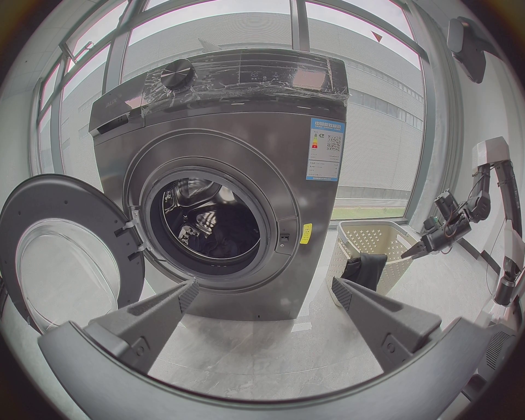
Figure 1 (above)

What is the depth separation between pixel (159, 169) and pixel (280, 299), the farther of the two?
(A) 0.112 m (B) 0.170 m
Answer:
B
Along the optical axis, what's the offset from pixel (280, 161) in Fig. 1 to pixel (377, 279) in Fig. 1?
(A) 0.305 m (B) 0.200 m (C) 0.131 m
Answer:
C
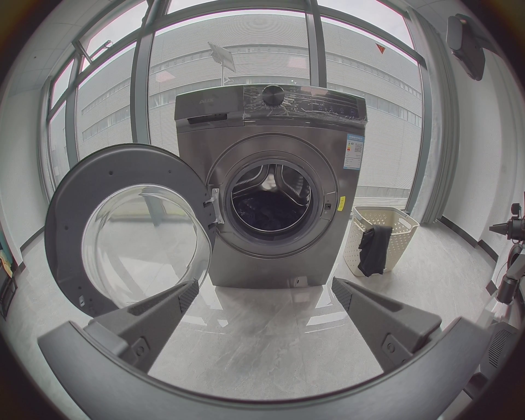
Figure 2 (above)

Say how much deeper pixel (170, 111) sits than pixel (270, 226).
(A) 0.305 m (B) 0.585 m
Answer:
A
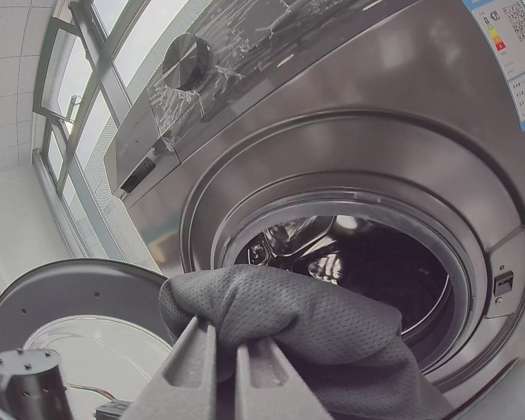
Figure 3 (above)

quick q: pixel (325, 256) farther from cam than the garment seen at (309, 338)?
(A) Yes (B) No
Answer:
A
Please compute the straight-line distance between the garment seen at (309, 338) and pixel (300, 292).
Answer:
0.018 m.
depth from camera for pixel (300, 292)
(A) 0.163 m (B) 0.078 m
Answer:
B
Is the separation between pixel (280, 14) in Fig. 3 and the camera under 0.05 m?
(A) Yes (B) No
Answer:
B
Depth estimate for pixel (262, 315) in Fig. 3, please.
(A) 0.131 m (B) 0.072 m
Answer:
B
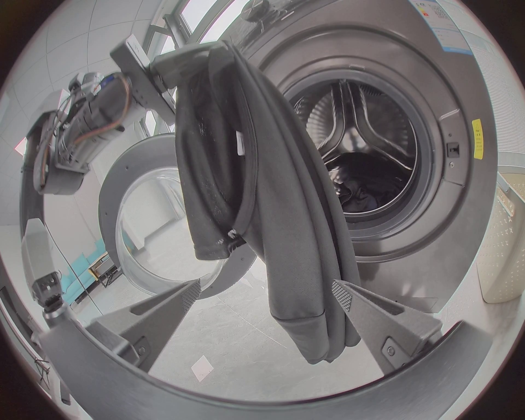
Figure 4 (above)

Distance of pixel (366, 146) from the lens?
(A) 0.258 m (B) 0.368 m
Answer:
B
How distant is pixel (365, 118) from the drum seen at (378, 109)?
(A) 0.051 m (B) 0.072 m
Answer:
A
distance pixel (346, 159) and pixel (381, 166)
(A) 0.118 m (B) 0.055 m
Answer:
A
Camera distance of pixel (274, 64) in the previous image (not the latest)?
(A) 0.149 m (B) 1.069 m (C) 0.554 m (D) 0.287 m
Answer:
A
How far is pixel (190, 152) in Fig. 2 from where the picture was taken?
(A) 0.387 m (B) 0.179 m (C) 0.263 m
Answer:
A
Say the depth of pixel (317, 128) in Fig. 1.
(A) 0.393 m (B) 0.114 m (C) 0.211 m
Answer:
C
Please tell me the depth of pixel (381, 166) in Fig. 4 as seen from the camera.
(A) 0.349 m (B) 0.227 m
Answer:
A
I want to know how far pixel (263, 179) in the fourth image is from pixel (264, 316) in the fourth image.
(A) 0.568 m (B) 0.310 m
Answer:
A
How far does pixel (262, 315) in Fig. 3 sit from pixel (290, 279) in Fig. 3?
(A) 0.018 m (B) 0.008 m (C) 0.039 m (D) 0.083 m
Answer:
A
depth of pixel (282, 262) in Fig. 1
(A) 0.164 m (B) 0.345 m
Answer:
B
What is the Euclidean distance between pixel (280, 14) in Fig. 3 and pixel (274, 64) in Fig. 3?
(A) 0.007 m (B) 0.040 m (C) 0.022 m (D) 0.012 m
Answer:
B
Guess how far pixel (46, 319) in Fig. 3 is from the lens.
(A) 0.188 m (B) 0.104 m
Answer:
A
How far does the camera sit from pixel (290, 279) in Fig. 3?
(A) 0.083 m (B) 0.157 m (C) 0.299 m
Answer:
A
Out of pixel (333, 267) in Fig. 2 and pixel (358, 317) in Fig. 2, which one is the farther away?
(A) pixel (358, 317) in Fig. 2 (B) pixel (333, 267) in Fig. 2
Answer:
B
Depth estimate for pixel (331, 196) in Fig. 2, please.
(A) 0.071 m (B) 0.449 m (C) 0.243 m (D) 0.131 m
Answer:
B
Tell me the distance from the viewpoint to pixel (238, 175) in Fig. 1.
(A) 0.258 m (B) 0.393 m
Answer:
A
